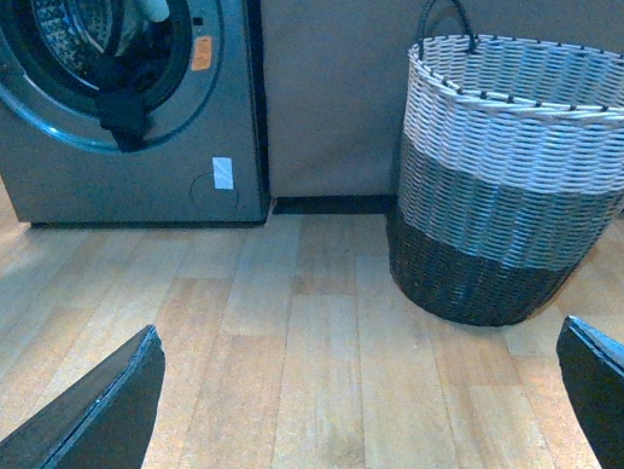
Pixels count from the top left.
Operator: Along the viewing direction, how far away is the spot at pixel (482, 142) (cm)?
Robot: The depth is 69.0 cm.
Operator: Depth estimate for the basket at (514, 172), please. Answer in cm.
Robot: Roughly 69.0 cm.
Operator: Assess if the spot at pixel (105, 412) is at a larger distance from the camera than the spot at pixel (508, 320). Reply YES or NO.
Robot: NO
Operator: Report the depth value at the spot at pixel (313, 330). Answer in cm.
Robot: About 88.3 cm.
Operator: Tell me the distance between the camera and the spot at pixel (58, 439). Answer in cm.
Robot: It's about 7.0 cm away.
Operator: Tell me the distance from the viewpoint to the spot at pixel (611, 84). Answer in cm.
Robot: Close to 85.6 cm.
